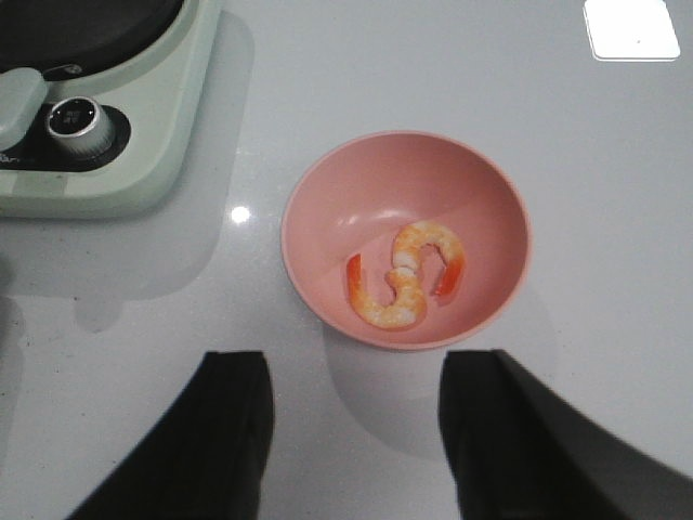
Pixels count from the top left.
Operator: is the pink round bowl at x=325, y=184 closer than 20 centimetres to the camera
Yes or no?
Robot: no
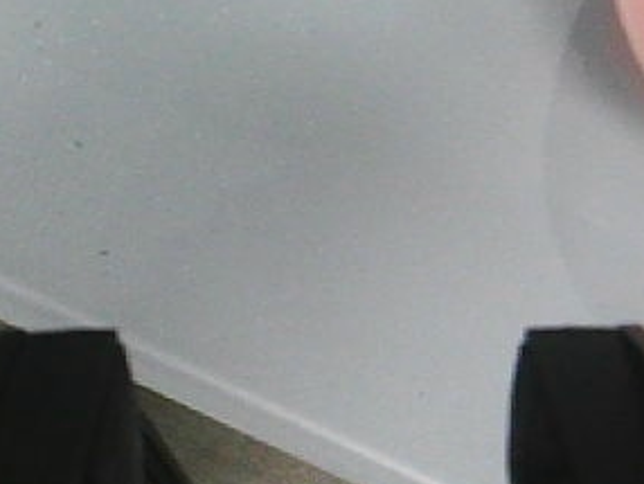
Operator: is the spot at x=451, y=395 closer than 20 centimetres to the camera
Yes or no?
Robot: no
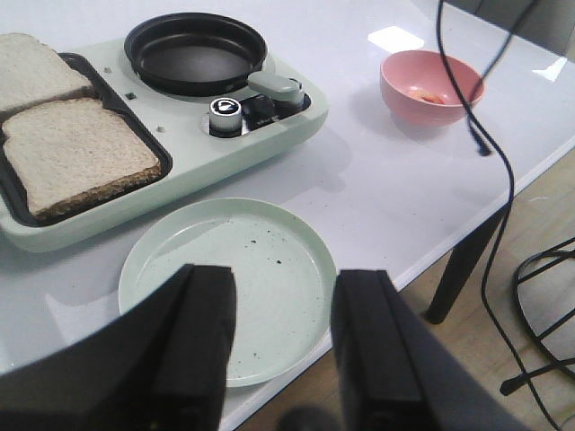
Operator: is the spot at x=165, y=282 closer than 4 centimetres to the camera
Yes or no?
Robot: no
